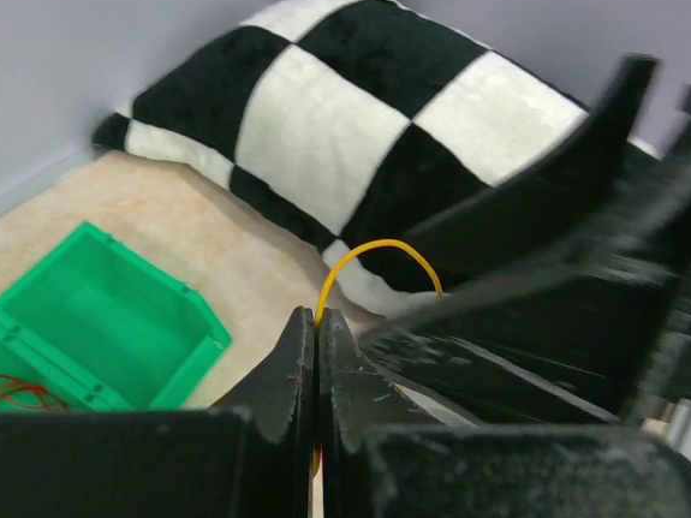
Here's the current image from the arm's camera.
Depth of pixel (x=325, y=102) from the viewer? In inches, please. about 19.7 in
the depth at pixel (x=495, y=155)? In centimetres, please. about 48.7 cm
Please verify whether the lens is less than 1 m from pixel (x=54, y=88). yep
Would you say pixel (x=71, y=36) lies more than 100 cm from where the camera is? nope
